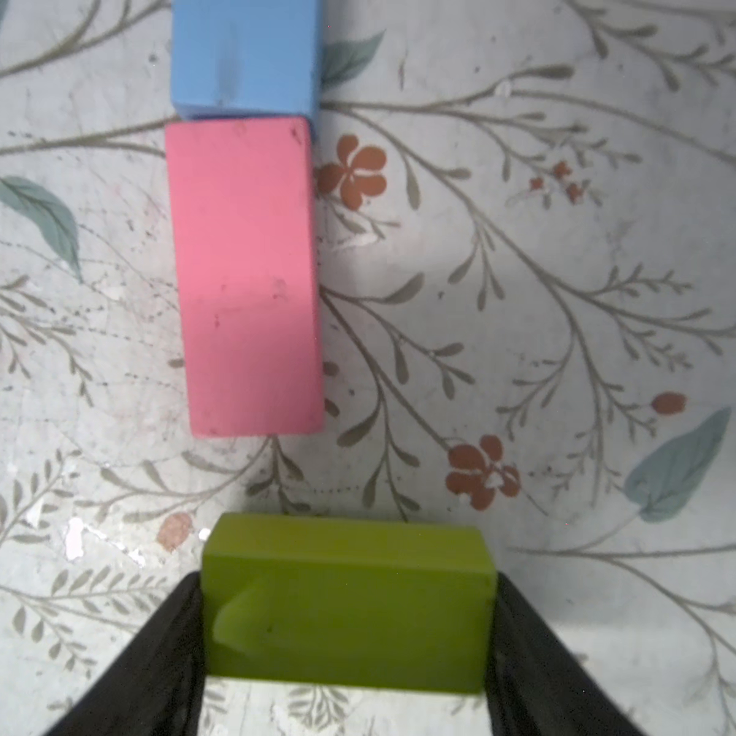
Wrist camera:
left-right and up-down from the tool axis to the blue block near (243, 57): left by 2.2 cm; up by 10.1 cm
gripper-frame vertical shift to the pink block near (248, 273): up by 6.5 cm
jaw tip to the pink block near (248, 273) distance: 7.2 cm
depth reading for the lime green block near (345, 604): 8.4 cm
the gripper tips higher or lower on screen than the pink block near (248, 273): lower
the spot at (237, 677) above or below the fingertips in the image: below
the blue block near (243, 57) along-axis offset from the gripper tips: 3.4 cm
